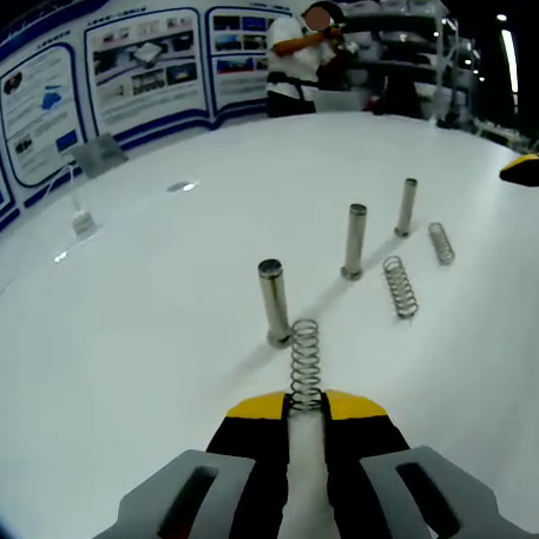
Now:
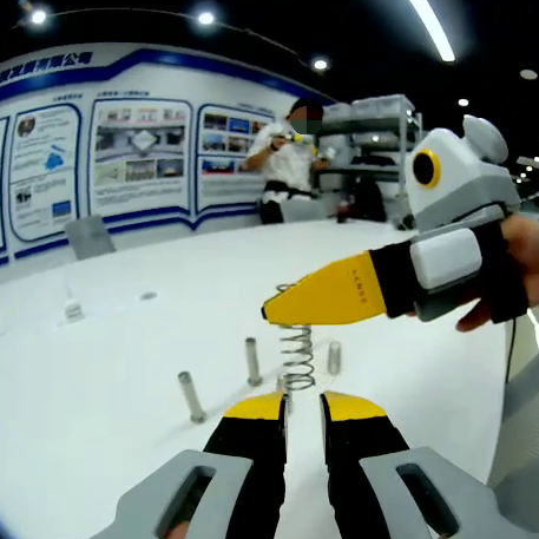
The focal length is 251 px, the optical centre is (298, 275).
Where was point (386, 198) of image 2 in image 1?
[421, 96]
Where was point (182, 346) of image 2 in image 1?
[231, 236]
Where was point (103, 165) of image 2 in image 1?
[106, 86]
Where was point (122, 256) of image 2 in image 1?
[137, 162]
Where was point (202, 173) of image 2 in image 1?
[218, 74]
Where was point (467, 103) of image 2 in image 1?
[506, 18]
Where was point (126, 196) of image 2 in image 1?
[136, 109]
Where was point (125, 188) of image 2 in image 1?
[134, 101]
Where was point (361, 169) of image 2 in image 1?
[393, 64]
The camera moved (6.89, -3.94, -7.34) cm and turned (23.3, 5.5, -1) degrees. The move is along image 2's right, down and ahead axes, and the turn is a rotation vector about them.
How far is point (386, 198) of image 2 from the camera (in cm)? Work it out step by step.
Match in image 1: (421, 96)
Lens distortion: too large to triangulate
Depth by eye: about 223.3 cm
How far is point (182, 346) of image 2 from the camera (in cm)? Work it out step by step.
Match in image 1: (231, 236)
Lens distortion: too large to triangulate
Depth by eye: about 31.0 cm
